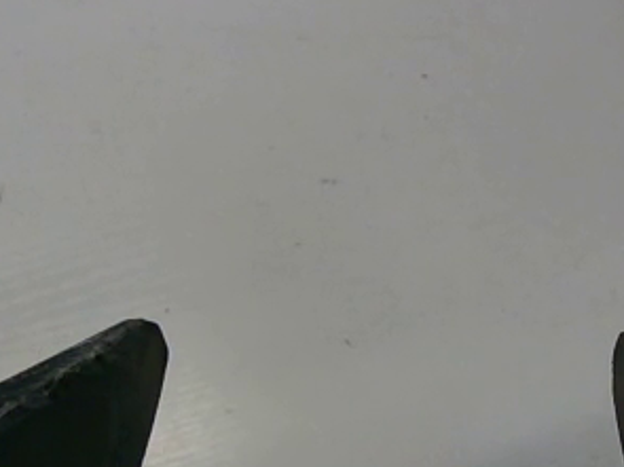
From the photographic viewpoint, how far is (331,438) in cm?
35.9

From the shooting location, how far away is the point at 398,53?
422 millimetres

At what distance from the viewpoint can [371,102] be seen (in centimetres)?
41.2

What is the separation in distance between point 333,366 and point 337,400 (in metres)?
0.01

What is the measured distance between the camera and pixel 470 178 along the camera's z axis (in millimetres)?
405

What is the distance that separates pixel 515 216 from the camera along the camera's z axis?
40.1cm

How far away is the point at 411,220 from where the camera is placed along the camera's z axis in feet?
1.29

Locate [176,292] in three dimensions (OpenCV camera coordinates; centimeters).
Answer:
(-5.8, 2.6, 37.2)

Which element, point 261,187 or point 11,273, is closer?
point 11,273

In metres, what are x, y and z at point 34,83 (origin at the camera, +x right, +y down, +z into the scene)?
(-0.124, -0.068, 0.395)

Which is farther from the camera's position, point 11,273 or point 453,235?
point 453,235

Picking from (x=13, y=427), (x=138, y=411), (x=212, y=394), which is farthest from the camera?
(x=212, y=394)

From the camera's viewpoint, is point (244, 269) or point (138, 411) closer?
point (138, 411)

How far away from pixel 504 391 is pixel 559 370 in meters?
0.03

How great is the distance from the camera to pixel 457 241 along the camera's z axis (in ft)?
1.29

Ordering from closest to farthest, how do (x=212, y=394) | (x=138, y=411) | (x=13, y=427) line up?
(x=13, y=427), (x=138, y=411), (x=212, y=394)

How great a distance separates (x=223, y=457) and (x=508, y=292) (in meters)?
0.15

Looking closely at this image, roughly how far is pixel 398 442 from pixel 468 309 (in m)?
0.07

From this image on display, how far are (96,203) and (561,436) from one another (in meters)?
0.23

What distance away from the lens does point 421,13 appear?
1.415 feet

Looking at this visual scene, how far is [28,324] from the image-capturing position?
362 millimetres

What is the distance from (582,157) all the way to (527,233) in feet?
0.18

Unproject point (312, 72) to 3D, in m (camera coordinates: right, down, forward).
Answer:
(0.001, -0.079, 0.413)
